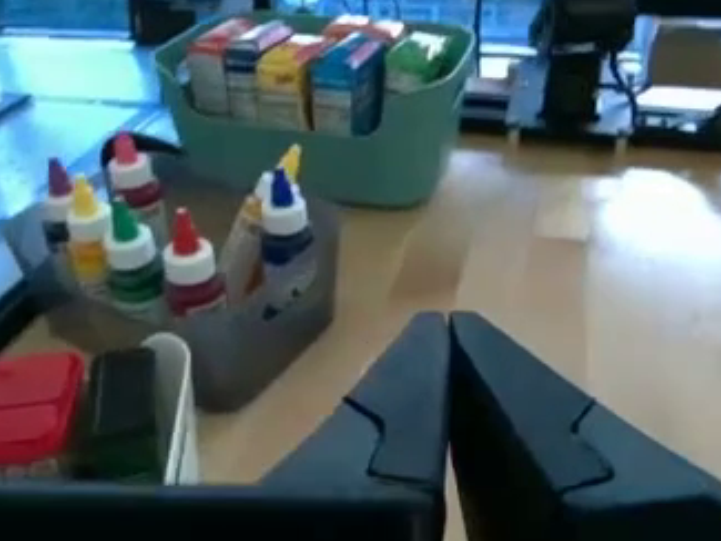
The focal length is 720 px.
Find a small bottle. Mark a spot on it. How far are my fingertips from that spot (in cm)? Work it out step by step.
Where the fingertips would meet: at (441, 343), depth ≈ 11.0 cm
Small bottle: at (134, 264), depth ≈ 41.1 cm
Ahead = object depth - fingertip depth = 41.1 - 11.0 = 30.1 cm
Right of the fingertips ≈ -14.8 cm
Down from the fingertips ≈ 0.8 cm
Distance = sqrt(ahead^2 + right^2 + down^2) = sqrt(30.1^2 + (-14.8)^2 + 0.8^2) = 33.6 cm
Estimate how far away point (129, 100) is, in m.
3.11
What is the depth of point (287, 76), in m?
0.60
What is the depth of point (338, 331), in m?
0.49
